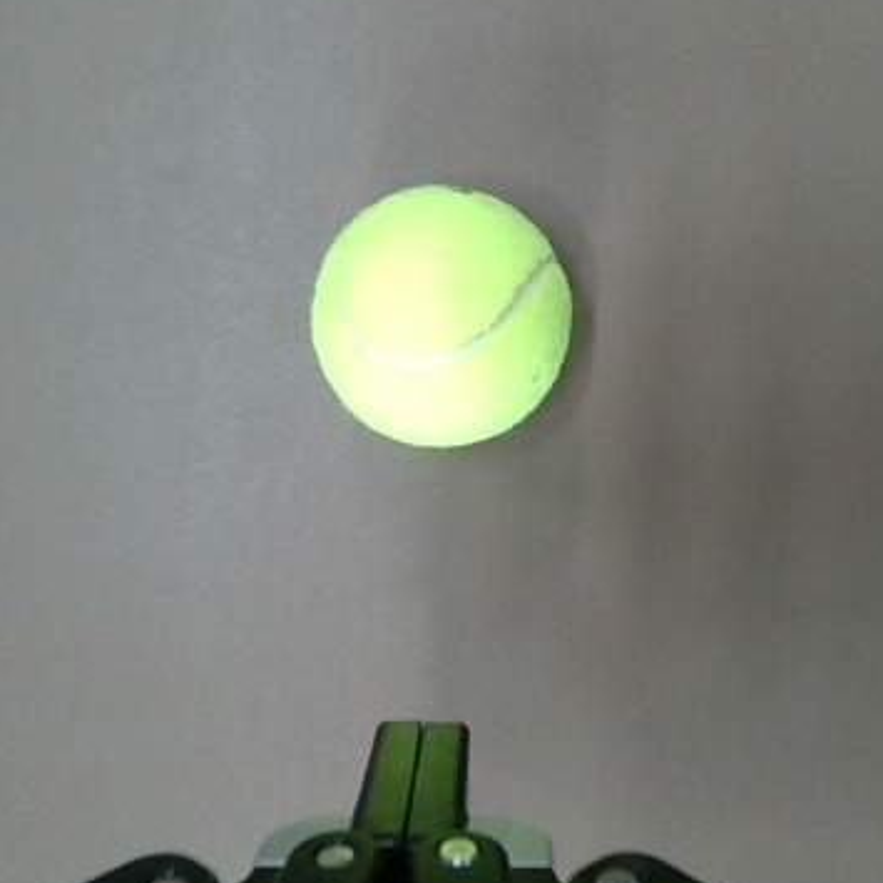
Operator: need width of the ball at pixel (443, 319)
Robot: 0.062 m
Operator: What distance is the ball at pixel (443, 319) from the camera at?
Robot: 0.220 m
